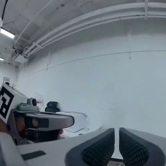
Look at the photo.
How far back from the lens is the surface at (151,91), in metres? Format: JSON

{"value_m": 0.965}

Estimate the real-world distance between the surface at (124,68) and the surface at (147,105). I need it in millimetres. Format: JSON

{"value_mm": 800}

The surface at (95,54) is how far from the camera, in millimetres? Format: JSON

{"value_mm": 1790}

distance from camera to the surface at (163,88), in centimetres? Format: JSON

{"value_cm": 84.9}

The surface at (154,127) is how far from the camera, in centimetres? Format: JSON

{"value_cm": 81.3}

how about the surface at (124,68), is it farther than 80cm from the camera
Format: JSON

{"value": true}

